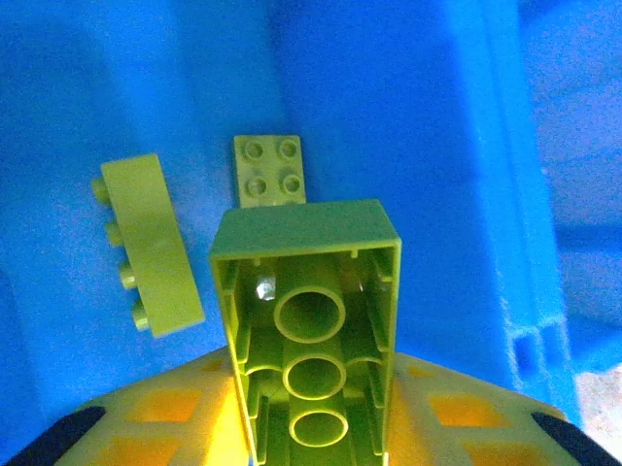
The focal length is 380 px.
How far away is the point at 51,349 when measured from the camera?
0.15 meters

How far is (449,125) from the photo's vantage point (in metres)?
0.10

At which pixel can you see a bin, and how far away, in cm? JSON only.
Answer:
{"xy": [389, 108], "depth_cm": 11.7}

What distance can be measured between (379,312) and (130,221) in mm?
99

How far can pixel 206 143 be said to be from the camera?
0.17 m

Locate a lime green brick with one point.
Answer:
(306, 292)

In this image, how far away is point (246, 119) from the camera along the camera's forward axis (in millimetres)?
178

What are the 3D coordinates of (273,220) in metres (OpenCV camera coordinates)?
(-0.007, -0.002, 0.073)

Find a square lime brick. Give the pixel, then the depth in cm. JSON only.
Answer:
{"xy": [269, 172], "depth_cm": 17.4}

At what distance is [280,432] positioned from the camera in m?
0.09

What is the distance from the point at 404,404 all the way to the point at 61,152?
0.513ft

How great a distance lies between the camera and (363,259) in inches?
3.09

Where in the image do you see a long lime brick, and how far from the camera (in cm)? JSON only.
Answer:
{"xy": [151, 244], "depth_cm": 13.6}

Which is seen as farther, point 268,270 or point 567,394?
point 567,394

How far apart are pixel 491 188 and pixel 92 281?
5.92 inches

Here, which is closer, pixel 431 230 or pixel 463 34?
pixel 463 34

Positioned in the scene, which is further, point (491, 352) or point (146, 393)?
point (491, 352)

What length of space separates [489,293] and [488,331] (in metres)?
0.01

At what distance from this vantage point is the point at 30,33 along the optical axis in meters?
0.14

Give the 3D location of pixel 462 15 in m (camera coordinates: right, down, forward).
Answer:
(0.036, -0.052, 0.089)

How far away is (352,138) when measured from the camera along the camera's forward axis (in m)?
0.14
